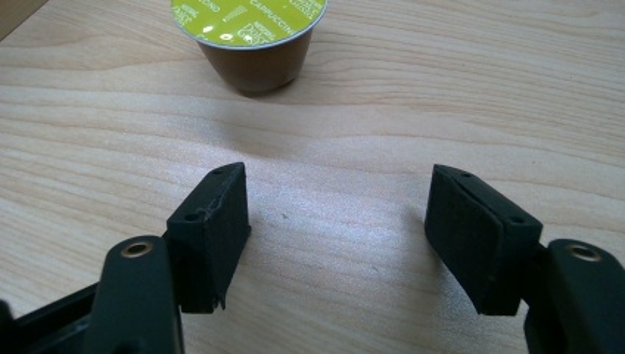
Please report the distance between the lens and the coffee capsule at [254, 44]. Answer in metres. I'd say 0.10 m.
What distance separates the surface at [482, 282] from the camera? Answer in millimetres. Estimated at 66 mm.
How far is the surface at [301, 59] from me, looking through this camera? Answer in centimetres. 12 cm.
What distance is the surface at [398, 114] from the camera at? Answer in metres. 0.13 m from the camera.
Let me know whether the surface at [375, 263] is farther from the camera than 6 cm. Yes.
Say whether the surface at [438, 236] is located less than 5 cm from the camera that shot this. No.
